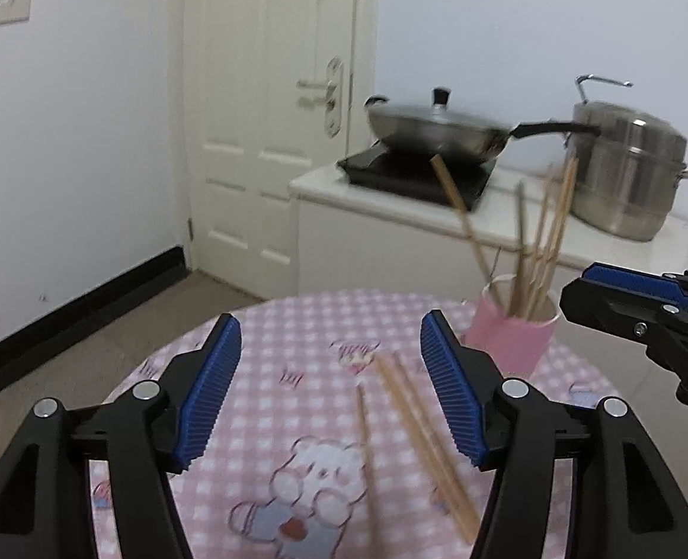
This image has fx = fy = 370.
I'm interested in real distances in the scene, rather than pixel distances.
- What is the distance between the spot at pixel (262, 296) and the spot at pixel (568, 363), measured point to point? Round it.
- The 3D distance between the spot at pixel (262, 296) and the spot at pixel (568, 363) comes to 55 in.
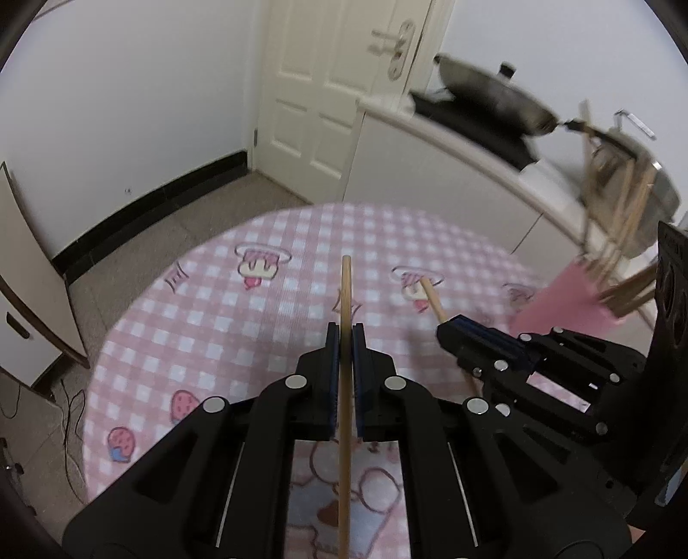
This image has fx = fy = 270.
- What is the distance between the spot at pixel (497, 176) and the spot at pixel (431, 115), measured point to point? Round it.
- The 3D distance between the spot at pixel (497, 176) and the spot at pixel (431, 115) comes to 7 in.
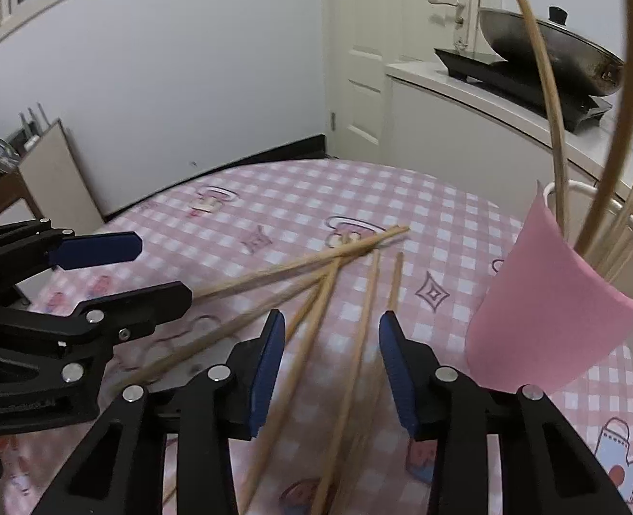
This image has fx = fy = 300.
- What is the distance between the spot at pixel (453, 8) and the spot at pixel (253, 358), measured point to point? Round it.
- The 3D distance between the spot at pixel (453, 8) and the spot at pixel (253, 358) comes to 42 in.
